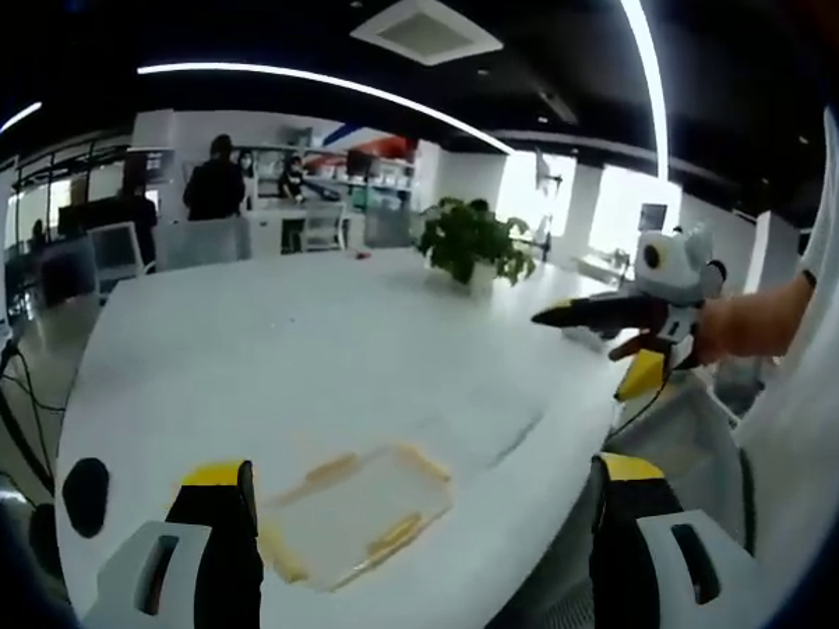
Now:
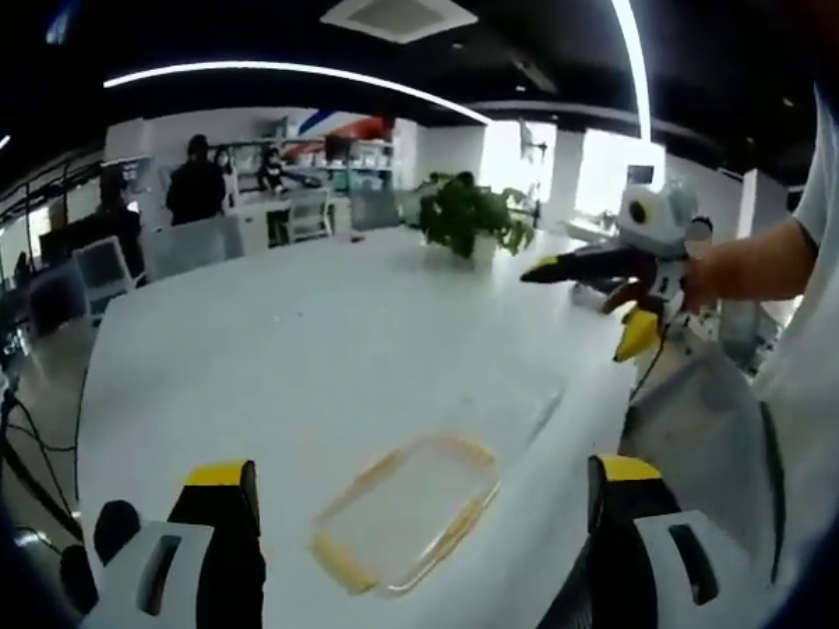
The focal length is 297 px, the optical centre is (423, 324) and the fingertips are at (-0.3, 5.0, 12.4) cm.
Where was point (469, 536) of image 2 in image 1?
[408, 547]
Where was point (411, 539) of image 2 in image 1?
[349, 541]
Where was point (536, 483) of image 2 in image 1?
[492, 504]
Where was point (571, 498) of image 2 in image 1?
[529, 522]
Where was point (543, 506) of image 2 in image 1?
[495, 528]
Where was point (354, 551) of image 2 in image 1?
[294, 542]
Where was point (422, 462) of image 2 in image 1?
[379, 470]
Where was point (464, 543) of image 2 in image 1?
[401, 553]
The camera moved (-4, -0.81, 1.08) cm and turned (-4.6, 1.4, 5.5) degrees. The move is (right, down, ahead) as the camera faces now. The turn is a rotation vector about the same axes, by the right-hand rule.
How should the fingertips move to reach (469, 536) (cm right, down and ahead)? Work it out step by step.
Same point in image 1: (408, 547)
Lens distortion: too large to triangulate
Depth: about 21.8 cm
Right of the camera: about 4.3 cm
Down from the camera: about 19.3 cm
From the fingertips = (right, down, depth) - fingertips = (4.3, 19.3, 21.8) - (-0.3, 5.0, 12.4) = (4.6, 14.3, 9.4) cm
Between the fingers? no
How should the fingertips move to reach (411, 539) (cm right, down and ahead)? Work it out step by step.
Same point in image 1: (349, 541)
Lens distortion: too large to triangulate
Depth: about 21.4 cm
Right of the camera: about -1.1 cm
Down from the camera: about 19.1 cm
From the fingertips = (right, down, depth) - fingertips = (-1.1, 19.1, 21.4) - (-0.3, 5.0, 12.4) = (-0.8, 14.1, 9.0) cm
Between the fingers? no
